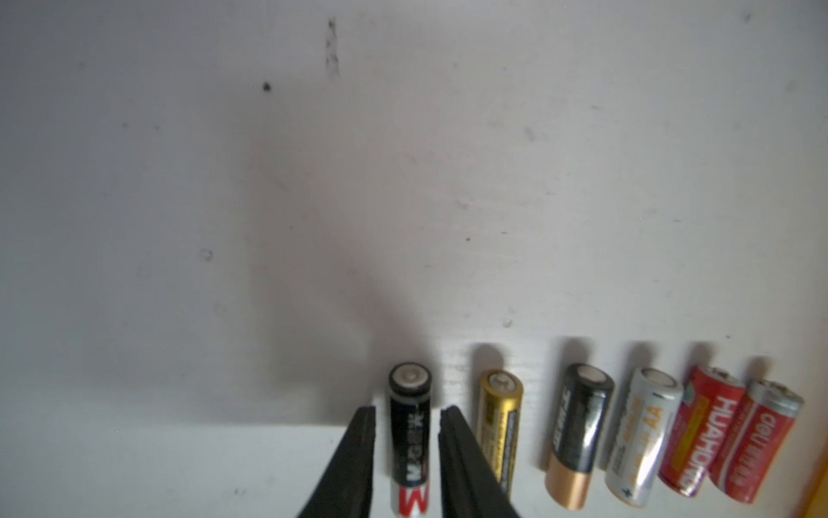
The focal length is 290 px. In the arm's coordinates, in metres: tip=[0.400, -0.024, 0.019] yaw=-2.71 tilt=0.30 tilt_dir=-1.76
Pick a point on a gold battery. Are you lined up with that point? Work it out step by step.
Gold battery: pixel (501, 387)
Going straight down, the gripper lands at: (410, 418)
Gap right in the picture ~ 0.028 m
Gap up in the picture ~ 0.011 m
Picture right, in the arm's axes = (cos(yaw), sin(yaw)) = (cos(-2.71), sin(-2.71)) = (-0.908, -0.418)
Picture up, in the arm's axes = (-sin(yaw), cos(yaw)) = (0.418, -0.908)
Move = gap right * picture right + gap up * picture up = 0.028 * (-0.908, -0.418) + 0.011 * (0.418, -0.908) = (-0.021, -0.022) m
New position = tip + move = (0.400, -0.024) + (-0.021, -0.022) = (0.379, -0.046) m
Length of the move = sqrt((-0.021)**2 + (-0.022)**2) = 0.030 m
Lined up (within 0.02 m)? 0.030 >= 0.02, so no
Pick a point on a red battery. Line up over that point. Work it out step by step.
Red battery: pixel (714, 391)
Going straight down, the gripper lands at: (410, 418)
Gap right in the picture ~ 0.111 m
Gap up in the picture ~ 0.000 m
Picture right, in the arm's axes = (cos(yaw), sin(yaw)) = (cos(-2.71), sin(-2.71)) = (-0.908, -0.418)
Picture up, in the arm's axes = (-sin(yaw), cos(yaw)) = (0.418, -0.908)
Move = gap right * picture right + gap up * picture up = 0.111 * (-0.908, -0.418) + 0.000 * (0.418, -0.908) = (-0.101, -0.046) m
New position = tip + move = (0.400, -0.024) + (-0.101, -0.046) = (0.299, -0.070) m
Length of the move = sqrt((-0.101)**2 + (-0.046)**2) = 0.111 m
Lined up already (within 0.02 m)? 0.111 >= 0.02, so no
